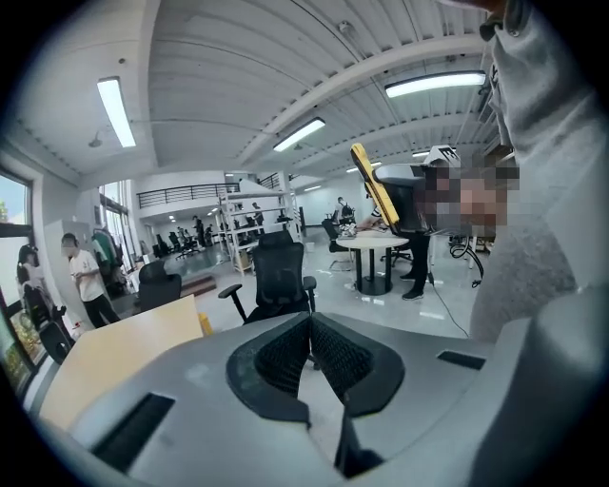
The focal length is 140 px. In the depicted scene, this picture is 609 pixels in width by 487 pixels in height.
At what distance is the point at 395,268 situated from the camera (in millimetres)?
2433

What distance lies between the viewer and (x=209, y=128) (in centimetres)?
178.5

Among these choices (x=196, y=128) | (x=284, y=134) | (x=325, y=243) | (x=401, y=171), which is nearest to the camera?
(x=401, y=171)

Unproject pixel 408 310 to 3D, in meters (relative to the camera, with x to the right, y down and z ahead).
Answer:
(1.172, 0.764, 1.387)

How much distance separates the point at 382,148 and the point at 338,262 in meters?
3.652

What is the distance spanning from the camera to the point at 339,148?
3437 mm

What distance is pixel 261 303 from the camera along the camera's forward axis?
4.229ft

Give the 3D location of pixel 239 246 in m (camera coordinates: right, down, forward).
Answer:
(-1.562, 0.053, 3.155)

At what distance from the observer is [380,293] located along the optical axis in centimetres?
180.9

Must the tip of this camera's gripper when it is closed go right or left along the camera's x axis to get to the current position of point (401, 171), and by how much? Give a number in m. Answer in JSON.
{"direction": "right", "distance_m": 0.127}

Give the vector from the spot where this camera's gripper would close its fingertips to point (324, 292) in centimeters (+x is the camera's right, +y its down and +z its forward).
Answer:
(24.8, 67.6, 201.5)

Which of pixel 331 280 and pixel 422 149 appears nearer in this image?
pixel 331 280

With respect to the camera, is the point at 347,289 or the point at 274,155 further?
the point at 274,155

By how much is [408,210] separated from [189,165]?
13.459 ft

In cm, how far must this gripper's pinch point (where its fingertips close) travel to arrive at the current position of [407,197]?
21.4

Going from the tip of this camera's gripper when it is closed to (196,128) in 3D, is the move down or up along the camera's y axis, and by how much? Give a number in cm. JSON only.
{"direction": "up", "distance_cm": 196.0}

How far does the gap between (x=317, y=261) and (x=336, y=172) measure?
3350mm

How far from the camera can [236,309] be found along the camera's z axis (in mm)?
1946

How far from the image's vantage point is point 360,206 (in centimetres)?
477.8

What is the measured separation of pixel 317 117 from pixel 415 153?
342.8 centimetres

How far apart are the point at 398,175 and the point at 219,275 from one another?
4052 millimetres

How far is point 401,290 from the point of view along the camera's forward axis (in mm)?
1785

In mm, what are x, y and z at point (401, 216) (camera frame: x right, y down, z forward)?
(156, -47, 214)

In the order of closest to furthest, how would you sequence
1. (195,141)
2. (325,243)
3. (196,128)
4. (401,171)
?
(401,171), (196,128), (195,141), (325,243)

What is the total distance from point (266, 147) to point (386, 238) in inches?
123.79

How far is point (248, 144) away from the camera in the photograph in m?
2.688
